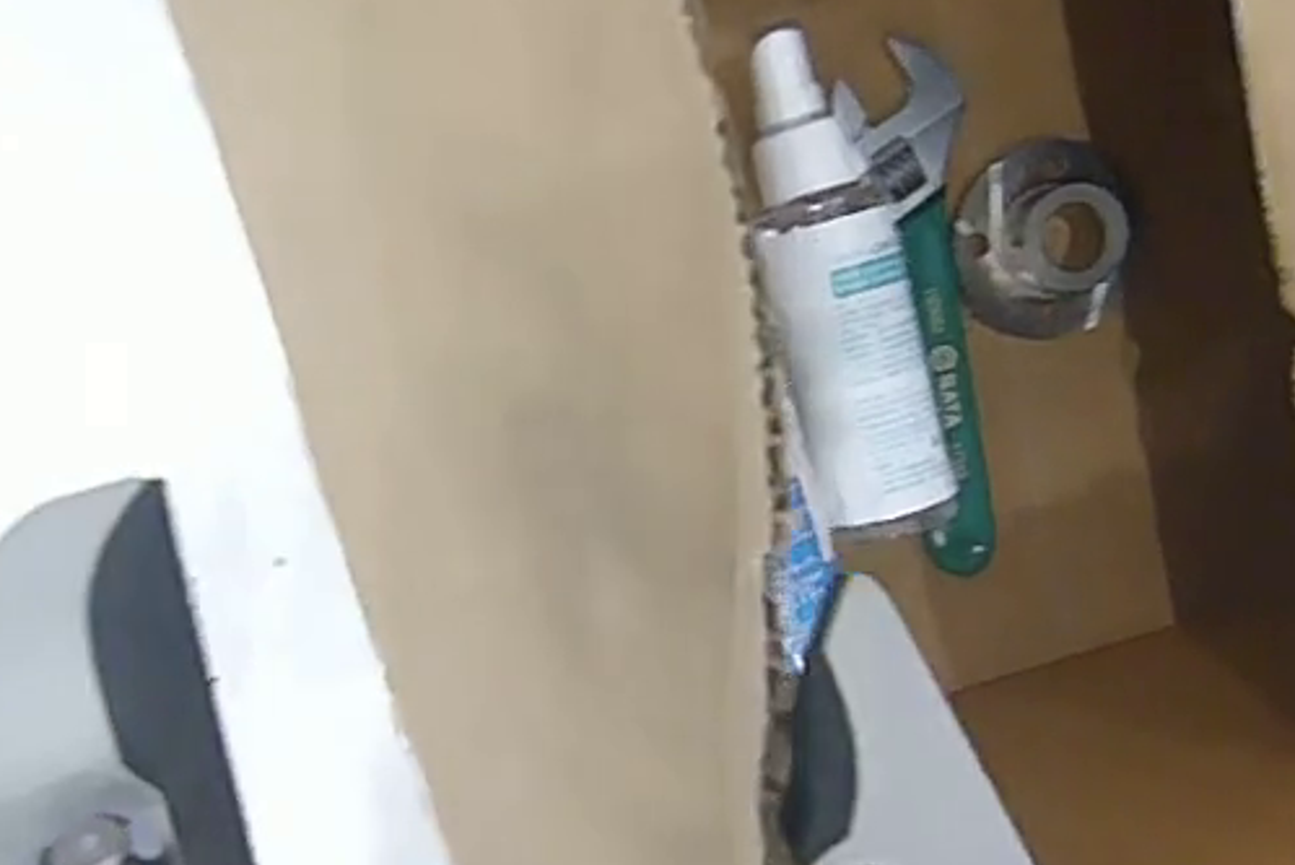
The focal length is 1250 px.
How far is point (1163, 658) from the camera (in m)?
0.352
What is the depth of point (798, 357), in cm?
33.2
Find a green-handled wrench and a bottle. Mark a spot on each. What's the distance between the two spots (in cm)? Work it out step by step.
Green-handled wrench: at (907, 149), depth: about 33.6 cm
Bottle: at (823, 235), depth: about 32.3 cm
Gap in the image plane: about 3.9 cm
Depth gap = 33.6 - 32.3 = 1.3 cm
Distance = sqrt(gap in the image plane^2 + depth gap^2) = sqrt(3.9^2 + 1.3^2) = 4.1 cm
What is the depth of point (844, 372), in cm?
32.8
